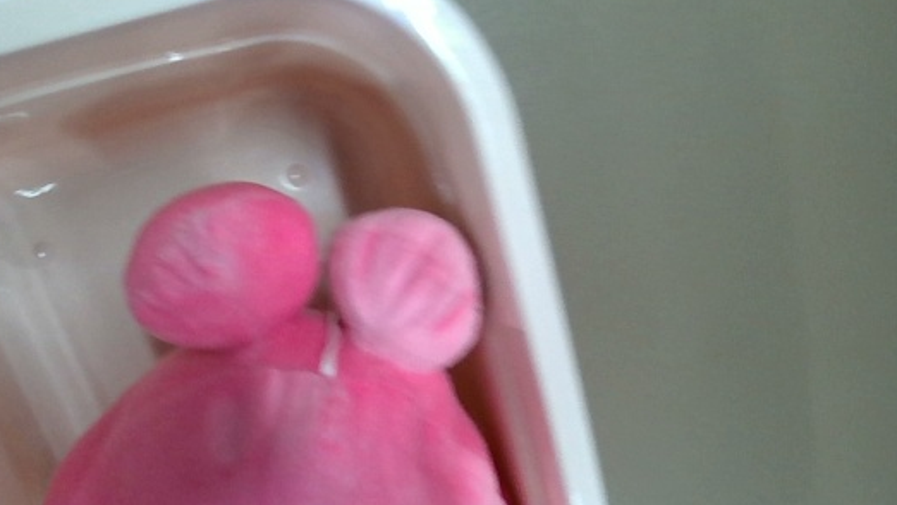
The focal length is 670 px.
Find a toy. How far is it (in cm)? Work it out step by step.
Pixel: (301, 444)
Endpoints: (71, 454), (487, 454)
Span in pixels = 487 - 71 = 416 px
Real span ≈ 13.8 cm
Depth = focal length · real span / span in pixels = 670 · 13.8 / 416 = 22.2 cm
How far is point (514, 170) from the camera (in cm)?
19.4
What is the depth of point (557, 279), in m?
0.339
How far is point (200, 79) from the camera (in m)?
0.267
